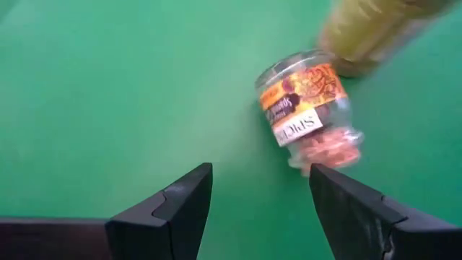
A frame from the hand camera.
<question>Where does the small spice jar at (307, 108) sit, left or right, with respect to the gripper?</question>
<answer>Going by the photo, right.</answer>
